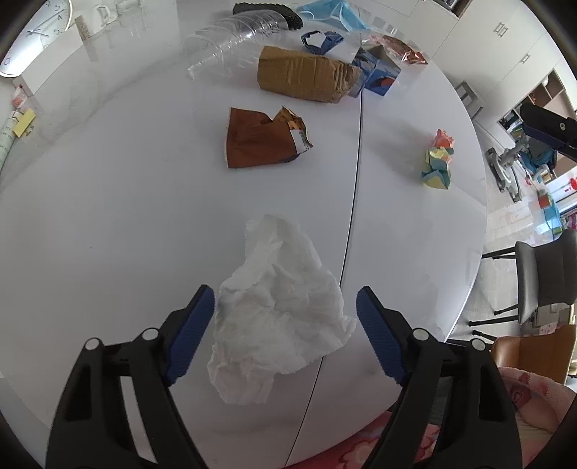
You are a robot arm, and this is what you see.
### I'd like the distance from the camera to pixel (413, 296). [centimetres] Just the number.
15.5

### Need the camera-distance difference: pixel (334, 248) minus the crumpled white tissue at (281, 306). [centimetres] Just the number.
2.9

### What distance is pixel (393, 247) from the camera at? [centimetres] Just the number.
16.3

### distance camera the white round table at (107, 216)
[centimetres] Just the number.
13.4

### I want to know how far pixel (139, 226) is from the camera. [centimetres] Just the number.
13.7

